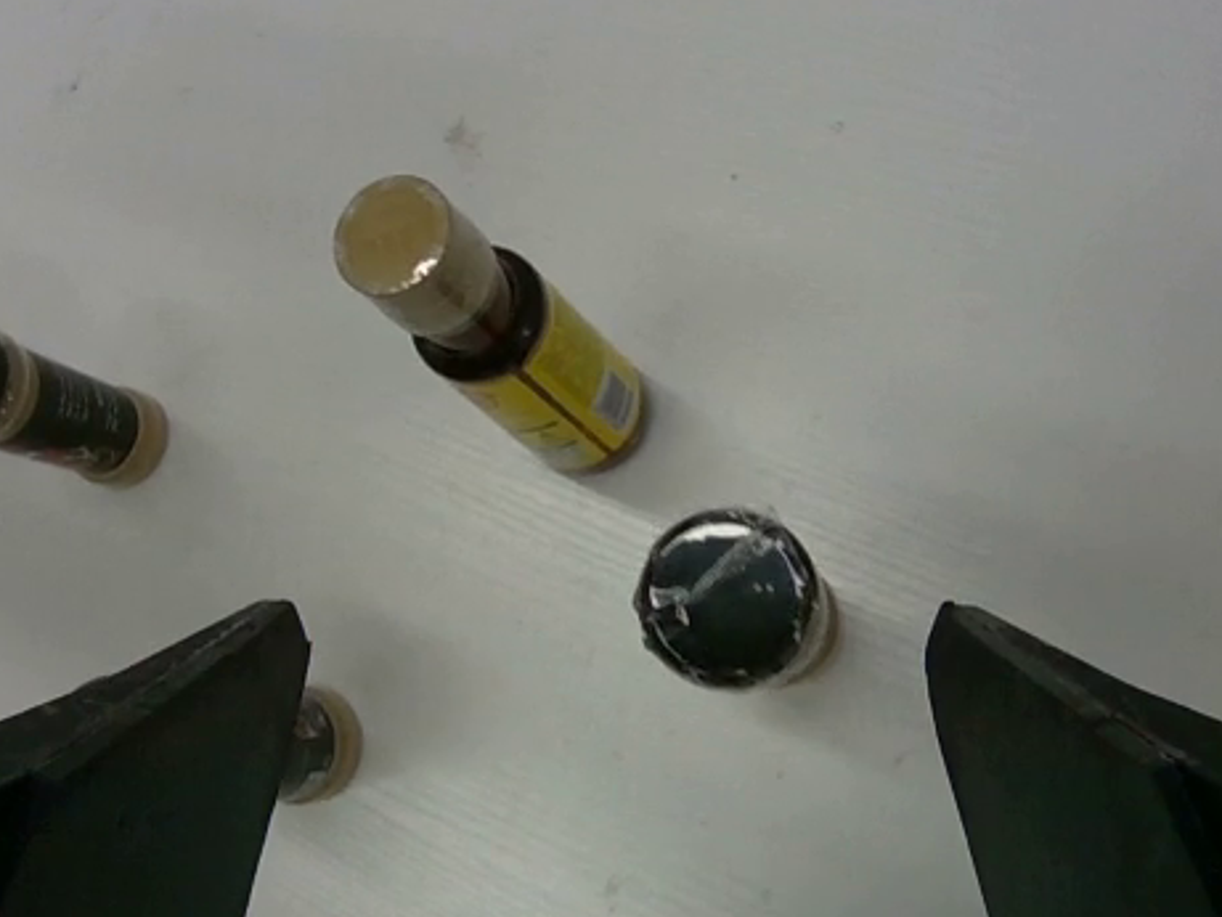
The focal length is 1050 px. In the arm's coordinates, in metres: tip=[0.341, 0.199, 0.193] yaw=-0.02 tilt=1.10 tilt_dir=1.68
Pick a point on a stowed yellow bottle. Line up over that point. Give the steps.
Stowed yellow bottle: at (491, 324)
Where the gripper would land: (710, 659)
Gap right in the image ~ -0.049 m
Gap up in the image ~ 0.079 m
Image right, in the arm's axes = (cos(yaw), sin(yaw)) = (cos(-0.02), sin(-0.02)) = (1.000, -0.020)
Image up, in the arm's axes = (-sin(yaw), cos(yaw)) = (0.020, 1.000)
Move = gap right * image right + gap up * image up = -0.049 * (1.000, -0.020) + 0.079 * (0.020, 1.000) = (-0.047, 0.080) m
Goal = tip + move = (0.341, 0.199) + (-0.047, 0.080) = (0.294, 0.279) m
Length of the move = sqrt((-0.047)**2 + 0.080**2) = 0.093 m
Lined up before the move (within 0.02 m)? 0.093 >= 0.02, so no
